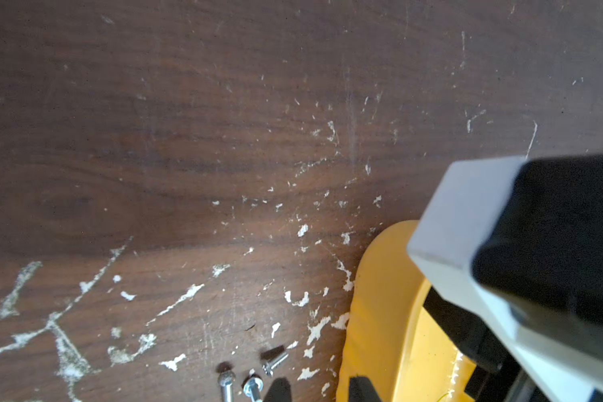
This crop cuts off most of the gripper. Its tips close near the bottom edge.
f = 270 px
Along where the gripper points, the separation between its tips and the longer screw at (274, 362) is 5 cm.
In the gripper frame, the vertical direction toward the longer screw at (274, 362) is down.
